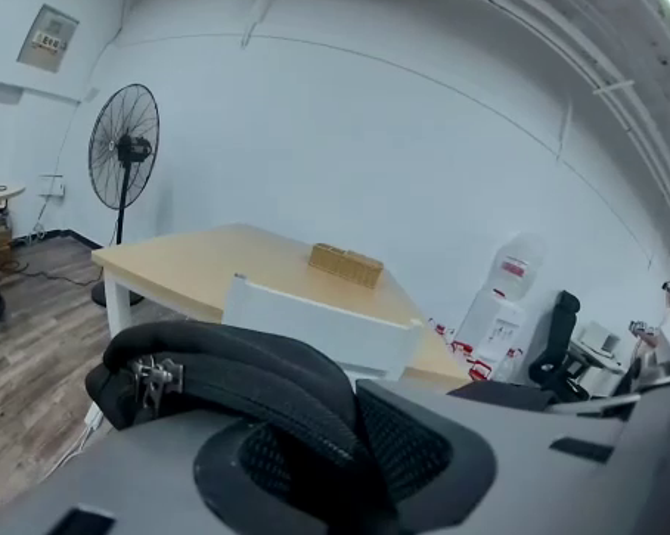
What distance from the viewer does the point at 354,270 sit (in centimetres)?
94.0

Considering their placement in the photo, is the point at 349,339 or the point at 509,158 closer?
the point at 349,339

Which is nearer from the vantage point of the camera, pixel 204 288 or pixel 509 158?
pixel 204 288

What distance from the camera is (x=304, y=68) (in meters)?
1.286

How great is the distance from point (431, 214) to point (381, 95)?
3.009ft

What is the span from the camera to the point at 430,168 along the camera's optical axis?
1.406 meters

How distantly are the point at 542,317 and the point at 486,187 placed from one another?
1.338m

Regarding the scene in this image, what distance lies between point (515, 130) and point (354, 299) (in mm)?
1847

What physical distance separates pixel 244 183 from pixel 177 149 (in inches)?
27.20

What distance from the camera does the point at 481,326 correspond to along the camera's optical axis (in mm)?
1425

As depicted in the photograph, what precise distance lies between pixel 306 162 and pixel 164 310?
152.6 cm

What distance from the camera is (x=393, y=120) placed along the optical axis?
134.7 centimetres

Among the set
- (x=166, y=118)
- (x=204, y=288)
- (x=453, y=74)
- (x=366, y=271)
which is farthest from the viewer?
(x=166, y=118)

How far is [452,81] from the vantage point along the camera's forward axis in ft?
4.070

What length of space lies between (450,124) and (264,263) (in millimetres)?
1561

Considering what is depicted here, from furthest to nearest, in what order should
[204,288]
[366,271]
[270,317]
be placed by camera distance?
[366,271], [204,288], [270,317]

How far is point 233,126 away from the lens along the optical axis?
4.613 ft

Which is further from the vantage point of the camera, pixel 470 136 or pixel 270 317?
pixel 470 136

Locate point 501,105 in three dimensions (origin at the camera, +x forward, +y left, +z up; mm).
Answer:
(1245, -1264, 1251)

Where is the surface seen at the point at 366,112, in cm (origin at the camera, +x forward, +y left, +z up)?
(134.6, -21.5, 106.6)

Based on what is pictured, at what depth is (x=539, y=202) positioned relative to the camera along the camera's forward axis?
1.388m

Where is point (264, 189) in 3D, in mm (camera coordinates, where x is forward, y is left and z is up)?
(1508, 500, 559)

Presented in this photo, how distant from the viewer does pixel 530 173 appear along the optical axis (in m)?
1.344
